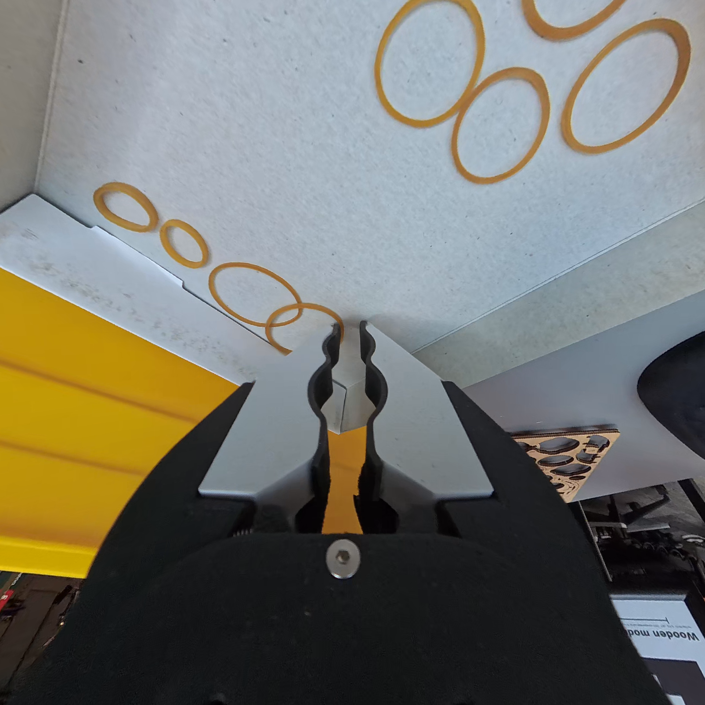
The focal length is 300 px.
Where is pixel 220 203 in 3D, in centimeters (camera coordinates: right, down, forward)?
(-5.0, -5.6, 11.2)

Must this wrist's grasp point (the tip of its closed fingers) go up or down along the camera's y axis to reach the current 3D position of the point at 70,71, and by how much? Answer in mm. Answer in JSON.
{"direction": "up", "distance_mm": 67}

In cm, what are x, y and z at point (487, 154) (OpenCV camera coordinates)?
(4.3, -6.4, 9.5)

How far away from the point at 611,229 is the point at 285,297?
0.135 m

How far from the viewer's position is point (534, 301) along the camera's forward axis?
0.128m

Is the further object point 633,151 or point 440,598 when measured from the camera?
point 633,151

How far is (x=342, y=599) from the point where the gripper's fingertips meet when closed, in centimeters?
11.9

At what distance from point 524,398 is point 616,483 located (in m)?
0.202

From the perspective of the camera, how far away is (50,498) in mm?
94

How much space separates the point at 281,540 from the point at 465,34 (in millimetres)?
125

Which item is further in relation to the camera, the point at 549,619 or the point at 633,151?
the point at 633,151

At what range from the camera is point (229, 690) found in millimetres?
38

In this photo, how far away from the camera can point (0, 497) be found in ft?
0.289

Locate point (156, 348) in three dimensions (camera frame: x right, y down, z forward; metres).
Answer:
(-0.096, -0.002, 0.145)

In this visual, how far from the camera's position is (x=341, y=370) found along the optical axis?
184 mm

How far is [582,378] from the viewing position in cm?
17.6

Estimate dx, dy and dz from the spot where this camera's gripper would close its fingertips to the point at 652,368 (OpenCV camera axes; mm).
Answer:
(164, 23, 9)

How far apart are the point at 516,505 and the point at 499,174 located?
0.329 feet

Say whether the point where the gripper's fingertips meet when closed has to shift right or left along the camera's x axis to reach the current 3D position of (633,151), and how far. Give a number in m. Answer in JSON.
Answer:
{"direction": "right", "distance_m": 0.088}

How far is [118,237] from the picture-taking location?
124 mm

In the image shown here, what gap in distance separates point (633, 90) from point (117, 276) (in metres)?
0.183

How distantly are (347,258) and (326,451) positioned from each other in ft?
0.270

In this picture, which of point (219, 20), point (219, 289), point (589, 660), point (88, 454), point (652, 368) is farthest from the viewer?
point (652, 368)

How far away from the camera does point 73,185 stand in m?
0.109

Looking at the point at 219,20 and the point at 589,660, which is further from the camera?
the point at 219,20

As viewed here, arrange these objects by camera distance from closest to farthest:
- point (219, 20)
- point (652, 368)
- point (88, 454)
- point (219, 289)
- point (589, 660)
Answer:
point (589, 660), point (219, 20), point (88, 454), point (219, 289), point (652, 368)

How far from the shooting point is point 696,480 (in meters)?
2.124
